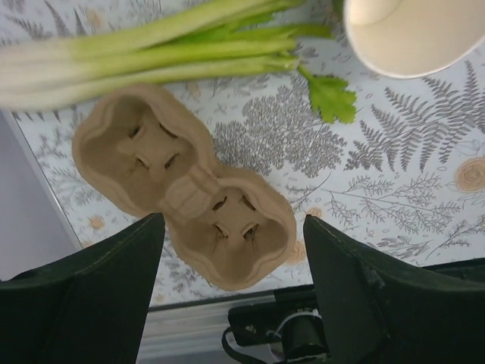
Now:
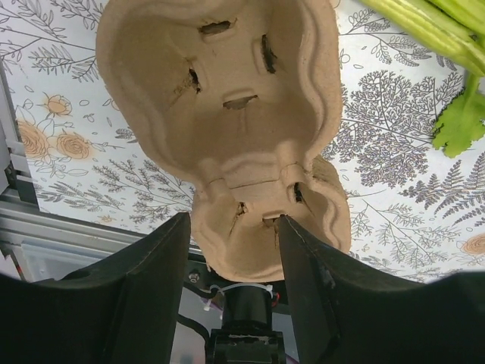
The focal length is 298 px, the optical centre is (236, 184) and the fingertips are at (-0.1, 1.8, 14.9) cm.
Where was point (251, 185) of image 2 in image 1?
[187, 201]
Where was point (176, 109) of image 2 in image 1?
[132, 180]
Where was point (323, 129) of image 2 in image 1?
[195, 146]
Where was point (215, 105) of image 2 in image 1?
[160, 171]
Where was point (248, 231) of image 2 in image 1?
[237, 251]
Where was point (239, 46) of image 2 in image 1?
[152, 134]
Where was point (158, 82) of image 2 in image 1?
[113, 169]
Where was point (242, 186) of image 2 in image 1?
[183, 205]
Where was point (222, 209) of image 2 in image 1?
[197, 234]
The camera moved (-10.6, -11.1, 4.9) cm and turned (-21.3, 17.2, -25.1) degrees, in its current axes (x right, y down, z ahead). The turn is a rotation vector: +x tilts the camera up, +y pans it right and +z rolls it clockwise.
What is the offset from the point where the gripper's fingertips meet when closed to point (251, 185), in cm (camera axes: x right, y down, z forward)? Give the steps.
Same point in image 1: (187, 201)
Lens distortion: small
With the camera's turn undone = (187, 201) rotated by (21.3, -17.2, 25.1) degrees = (106, 36)
Parallax in y = 36 - 185 = -149 px
Pixels from centre = 36 - 184 = -148 px
Depth = (focal length * move down - pixels from centre * move ahead) / parallax = (298 * (-11.1) - (-148) * 4.9) / (-149) = (-3307.8 - (-725.2)) / (-149) = -2582.6 / (-149) = 17.3 cm
Right of the camera = (x - centre x) * depth / focal length = (251 - 236) * 17.3 / 298 = 0.9 cm
Down from the camera = (y - centre y) * depth / focal length = (185 - 184) * 17.3 / 298 = 0.1 cm
From the fingertips = (right, down, depth) - fingertips = (0.9, 0.1, 17.3) - (-0.1, 1.8, 14.9) = (1.0, -1.7, 2.4) cm
Between the fingers? no
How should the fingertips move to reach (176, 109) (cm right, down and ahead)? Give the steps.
Same point in image 1: (132, 180)
Lens distortion: small
With the camera's turn undone = (132, 180) rotated by (21.3, -17.2, 25.1) degrees = (42, -29)
Parallax in y = -29 - 109 = -138 px
Pixels from centre = -29 - 184 = -213 px
Depth = (focal length * move down - pixels from centre * move ahead) / parallax = (298 * (-11.1) - (-213) * 4.9) / (-138) = (-3307.8 - (-1043.7)) / (-138) = -2264.1 / (-138) = 16.4 cm
Right of the camera = (x - centre x) * depth / focal length = (176 - 236) * 16.4 / 298 = -3.3 cm
Down from the camera = (y - centre y) * depth / focal length = (109 - 184) * 16.4 / 298 = -4.1 cm
From the fingertips = (right, down, depth) - fingertips = (-3.3, -4.1, 16.4) - (-0.1, 1.8, 14.9) = (-3.2, -5.9, 1.5) cm
Between the fingers? no
